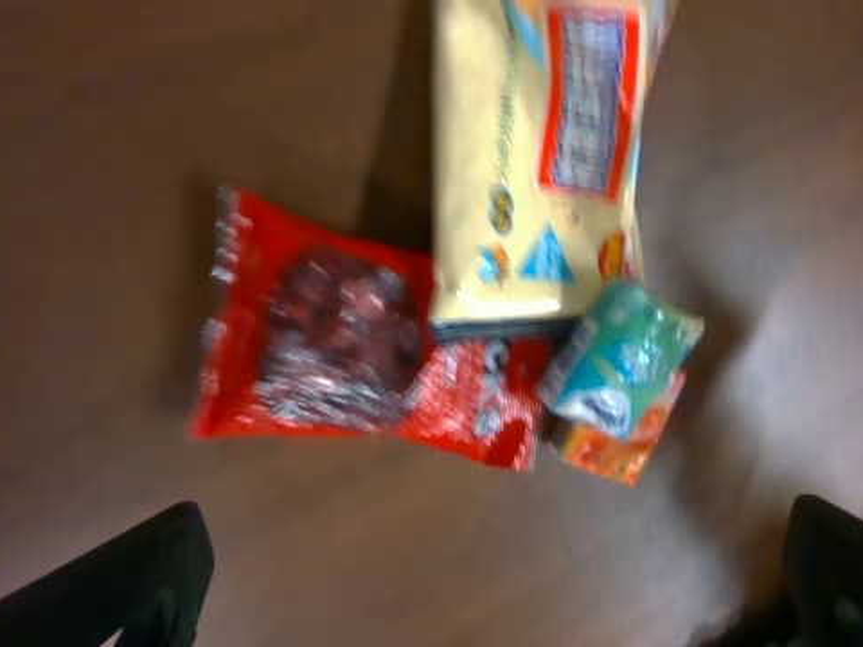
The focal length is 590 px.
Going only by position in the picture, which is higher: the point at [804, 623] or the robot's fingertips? The robot's fingertips are higher in the picture.
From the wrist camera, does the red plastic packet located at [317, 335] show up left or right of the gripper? That's left.
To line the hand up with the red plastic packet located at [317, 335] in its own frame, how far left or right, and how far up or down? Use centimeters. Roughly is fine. Shift 8 cm to the left and 5 cm down.
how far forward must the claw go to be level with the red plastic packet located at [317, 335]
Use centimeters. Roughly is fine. Something like 16 cm.
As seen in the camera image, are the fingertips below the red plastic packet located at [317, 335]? Yes.
